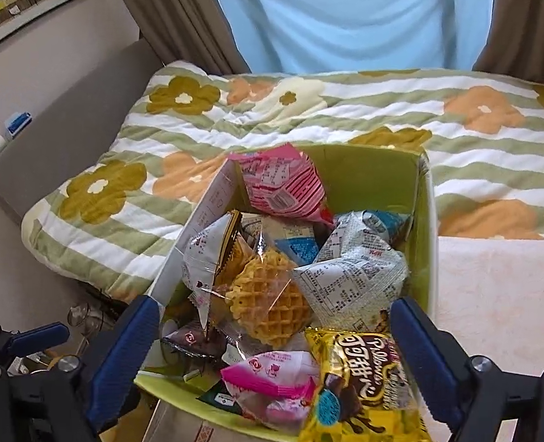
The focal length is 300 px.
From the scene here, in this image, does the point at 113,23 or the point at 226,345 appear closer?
the point at 226,345

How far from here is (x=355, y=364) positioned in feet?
0.578

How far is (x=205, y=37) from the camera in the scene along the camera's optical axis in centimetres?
126.2

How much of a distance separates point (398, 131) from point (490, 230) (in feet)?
1.354

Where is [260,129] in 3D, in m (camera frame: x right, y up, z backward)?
(-0.041, 0.316, -1.020)

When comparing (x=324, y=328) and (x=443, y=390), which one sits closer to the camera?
(x=443, y=390)

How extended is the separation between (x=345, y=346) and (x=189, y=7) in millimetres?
1497

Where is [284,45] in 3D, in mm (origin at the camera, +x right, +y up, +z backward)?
(63, 888, -1363)

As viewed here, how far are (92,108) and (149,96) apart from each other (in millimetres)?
255

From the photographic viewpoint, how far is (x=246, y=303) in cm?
24.7

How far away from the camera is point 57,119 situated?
92.1 cm

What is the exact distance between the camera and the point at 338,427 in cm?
14.1

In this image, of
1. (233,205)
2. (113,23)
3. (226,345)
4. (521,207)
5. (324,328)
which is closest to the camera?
(324,328)

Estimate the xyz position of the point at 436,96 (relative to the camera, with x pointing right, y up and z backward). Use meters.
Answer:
(0.558, 0.422, -0.864)

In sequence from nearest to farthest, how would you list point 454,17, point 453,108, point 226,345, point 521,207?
point 226,345
point 521,207
point 453,108
point 454,17

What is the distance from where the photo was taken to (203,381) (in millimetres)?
308

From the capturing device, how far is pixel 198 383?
301mm

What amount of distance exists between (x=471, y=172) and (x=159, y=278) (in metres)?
0.710

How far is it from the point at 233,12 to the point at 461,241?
148.0cm

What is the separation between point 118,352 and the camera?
8.1 centimetres

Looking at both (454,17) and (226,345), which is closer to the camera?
(226,345)

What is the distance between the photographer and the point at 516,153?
0.622m

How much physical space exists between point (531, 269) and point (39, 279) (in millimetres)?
1403
